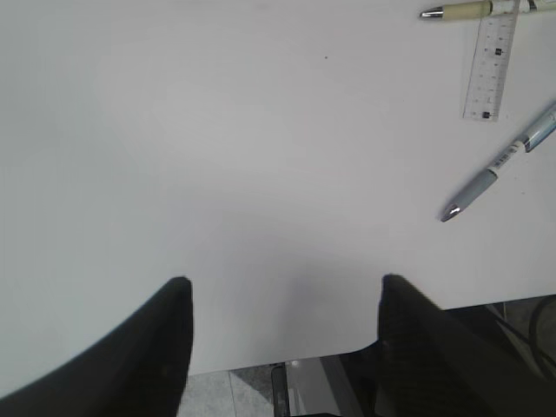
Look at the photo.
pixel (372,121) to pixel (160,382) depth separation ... 25.8 cm
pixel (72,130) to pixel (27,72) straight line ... 5.6 cm
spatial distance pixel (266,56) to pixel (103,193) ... 16.9 cm
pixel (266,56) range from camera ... 34.3 cm
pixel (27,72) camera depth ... 33.4 cm
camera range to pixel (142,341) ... 8.4 cm
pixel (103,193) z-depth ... 34.1 cm
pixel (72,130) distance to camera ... 33.8 cm
